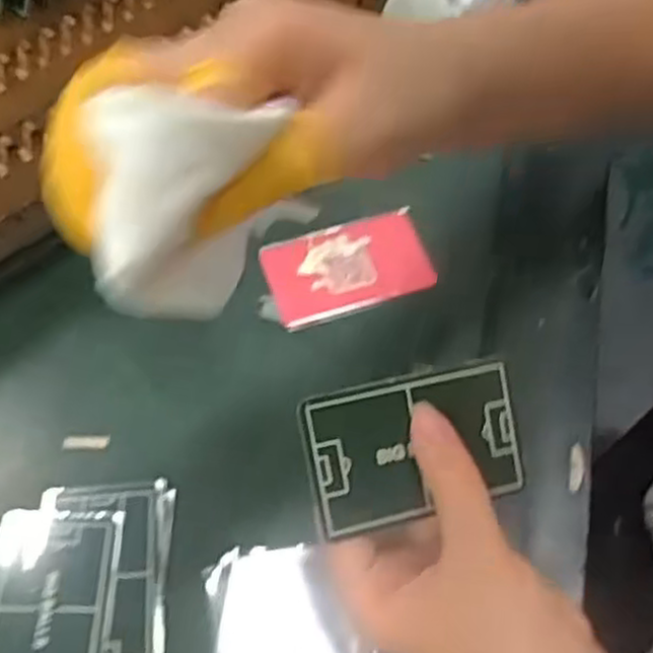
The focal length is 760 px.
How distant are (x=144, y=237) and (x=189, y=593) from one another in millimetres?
201

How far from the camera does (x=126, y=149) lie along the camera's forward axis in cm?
17.9

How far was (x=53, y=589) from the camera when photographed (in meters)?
0.324

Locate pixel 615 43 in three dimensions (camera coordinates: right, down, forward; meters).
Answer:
(0.118, -0.115, 0.342)

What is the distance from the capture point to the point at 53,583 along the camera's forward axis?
326mm

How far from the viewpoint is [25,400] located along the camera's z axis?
0.375 m

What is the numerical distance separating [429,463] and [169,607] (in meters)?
0.137

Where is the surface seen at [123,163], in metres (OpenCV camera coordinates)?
(-0.048, -0.037, 0.179)

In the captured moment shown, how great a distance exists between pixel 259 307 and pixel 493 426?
0.537ft

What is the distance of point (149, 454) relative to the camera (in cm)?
36.4

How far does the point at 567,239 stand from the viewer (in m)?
0.467

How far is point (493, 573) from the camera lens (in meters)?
0.260

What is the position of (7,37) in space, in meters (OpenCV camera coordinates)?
(-0.186, -0.163, 0.446)

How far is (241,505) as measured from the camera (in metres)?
0.347

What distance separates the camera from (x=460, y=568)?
261 mm
